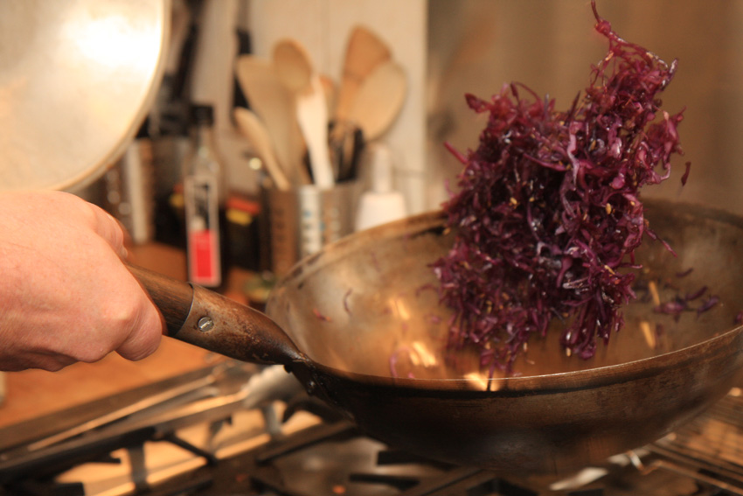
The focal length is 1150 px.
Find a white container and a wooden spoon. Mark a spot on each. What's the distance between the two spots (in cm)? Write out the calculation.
White container: at (379, 192), depth: about 139.6 cm
Wooden spoon: at (307, 106), depth: about 141.1 cm
Offset across the image: about 13.9 cm
Depth offset = 141.1 - 139.6 = 1.5 cm
Distance = sqrt(offset across the image^2 + depth offset^2) = sqrt(13.9^2 + 1.5^2) = 14.0 cm
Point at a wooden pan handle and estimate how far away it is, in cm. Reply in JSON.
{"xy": [218, 322], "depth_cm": 90.5}
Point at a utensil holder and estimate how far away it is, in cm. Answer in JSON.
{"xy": [307, 220], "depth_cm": 144.5}
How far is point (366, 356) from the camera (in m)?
1.08
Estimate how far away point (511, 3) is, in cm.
127.5
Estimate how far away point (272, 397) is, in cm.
118.0
